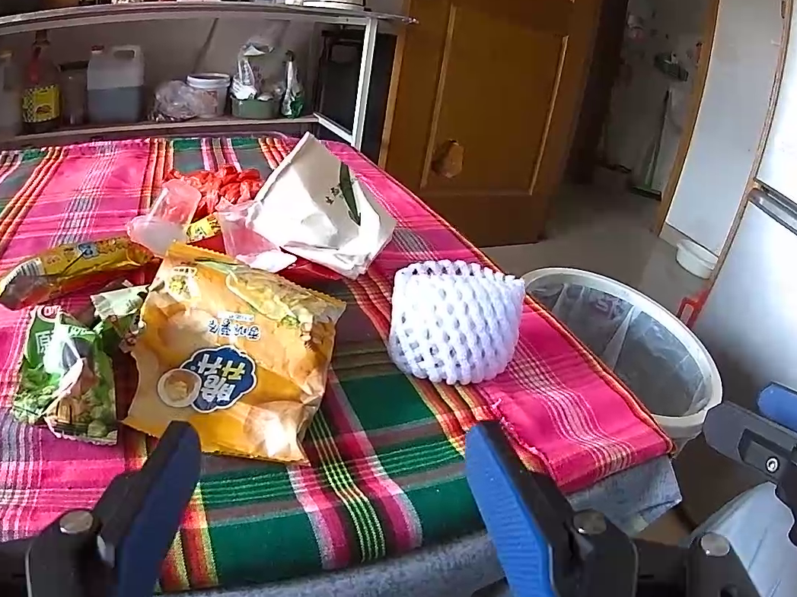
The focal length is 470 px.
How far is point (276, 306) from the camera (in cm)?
22.8
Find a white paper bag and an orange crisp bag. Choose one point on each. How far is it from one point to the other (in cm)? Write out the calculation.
White paper bag: at (314, 208), depth ≈ 27.2 cm
Orange crisp bag: at (233, 350), depth ≈ 22.3 cm
Difference in the image plane ≈ 8.7 cm
Depth difference = 27.2 − 22.3 = 4.9 cm
Total distance = √(difference in the image plane² + depth difference²) = √(8.7² + 4.9²) = 10.0 cm
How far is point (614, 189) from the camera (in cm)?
285.6
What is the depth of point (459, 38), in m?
1.14
